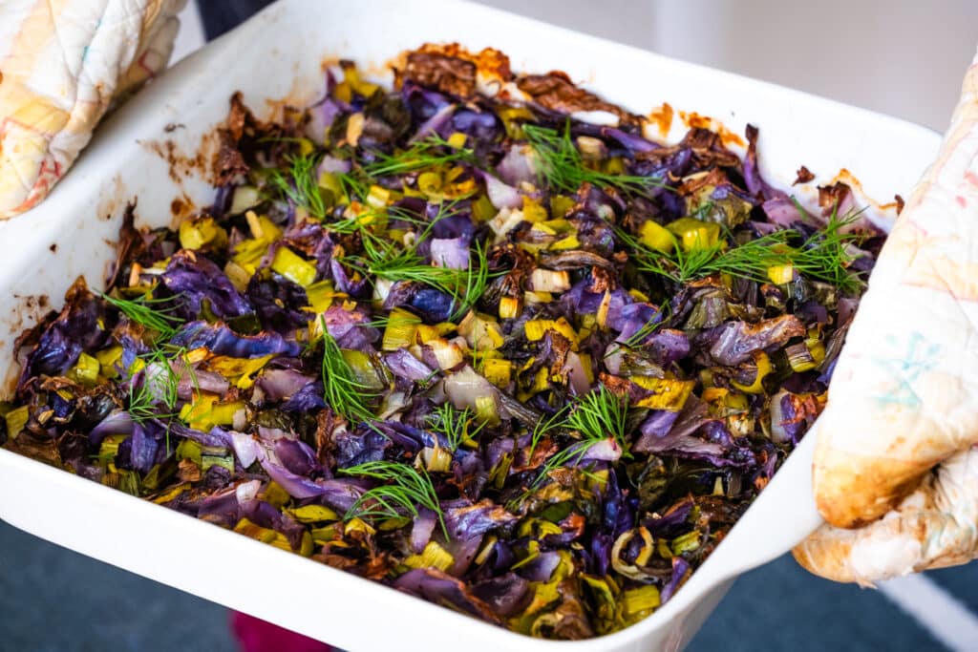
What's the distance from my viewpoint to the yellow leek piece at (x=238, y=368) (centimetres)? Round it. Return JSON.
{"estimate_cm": 53}
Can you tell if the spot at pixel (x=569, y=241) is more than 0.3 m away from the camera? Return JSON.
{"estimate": true}
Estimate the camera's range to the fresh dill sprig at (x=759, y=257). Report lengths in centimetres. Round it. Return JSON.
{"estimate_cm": 55}
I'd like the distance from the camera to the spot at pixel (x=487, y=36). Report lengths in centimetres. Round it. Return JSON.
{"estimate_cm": 64}
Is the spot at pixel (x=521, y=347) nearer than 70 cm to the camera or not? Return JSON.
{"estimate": true}
